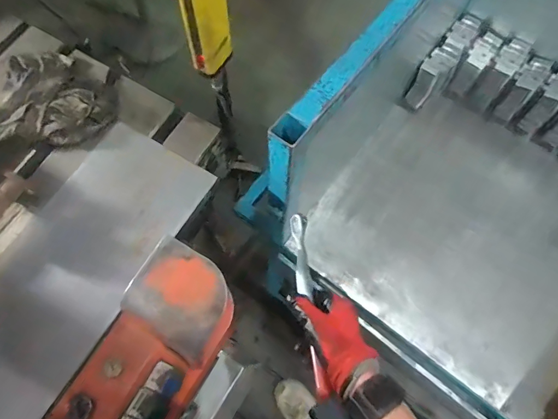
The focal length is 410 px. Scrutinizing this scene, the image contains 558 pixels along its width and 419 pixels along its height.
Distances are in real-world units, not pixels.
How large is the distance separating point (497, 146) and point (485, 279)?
0.298 metres

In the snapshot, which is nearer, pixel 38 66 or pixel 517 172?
pixel 38 66

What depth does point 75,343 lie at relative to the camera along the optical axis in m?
0.534

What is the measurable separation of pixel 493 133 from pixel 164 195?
0.743m

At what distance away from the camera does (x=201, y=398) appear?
3.998ft

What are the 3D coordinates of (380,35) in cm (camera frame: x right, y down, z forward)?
(13.3, -22.9, 56.0)

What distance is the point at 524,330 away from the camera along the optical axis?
2.689 feet

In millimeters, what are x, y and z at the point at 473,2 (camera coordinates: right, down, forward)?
(452, -484, 1011)

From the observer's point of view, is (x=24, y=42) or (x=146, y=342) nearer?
(x=146, y=342)

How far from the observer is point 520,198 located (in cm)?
91.2

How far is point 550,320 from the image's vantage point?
0.825 m

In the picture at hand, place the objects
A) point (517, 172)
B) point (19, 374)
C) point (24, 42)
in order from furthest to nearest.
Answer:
point (517, 172)
point (24, 42)
point (19, 374)

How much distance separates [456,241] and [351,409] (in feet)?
1.777

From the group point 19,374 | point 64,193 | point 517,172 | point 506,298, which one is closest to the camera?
point 19,374

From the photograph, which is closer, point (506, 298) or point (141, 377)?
point (141, 377)

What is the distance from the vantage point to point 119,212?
0.601 m

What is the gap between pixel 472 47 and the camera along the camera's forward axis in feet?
3.008

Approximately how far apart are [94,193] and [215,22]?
1.008 feet

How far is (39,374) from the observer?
1.682 feet

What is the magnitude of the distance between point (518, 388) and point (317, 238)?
445 millimetres

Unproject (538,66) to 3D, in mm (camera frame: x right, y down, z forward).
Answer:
(529, -293, 899)

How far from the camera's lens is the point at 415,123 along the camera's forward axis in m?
0.964

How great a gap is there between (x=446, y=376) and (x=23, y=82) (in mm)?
885
